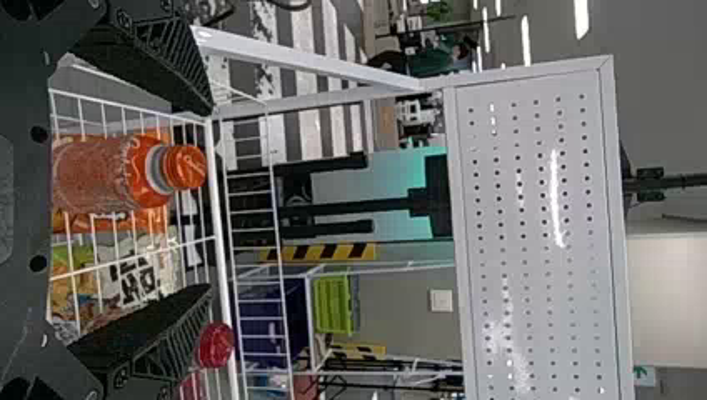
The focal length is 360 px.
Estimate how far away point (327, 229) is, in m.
1.744
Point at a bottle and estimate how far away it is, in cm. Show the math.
Position in the image: (115, 174)
Edge pixels: (124, 136), (132, 209)
Span in pixels = sqrt((132 - 124)^2 + (209 - 136)^2) = 73 px
Real span: about 6.0 cm
Distance from the camera = focal length * real span / span in pixels = 360 * 6.0 / 73 = 29.6 cm
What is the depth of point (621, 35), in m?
2.803
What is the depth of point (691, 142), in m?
2.118
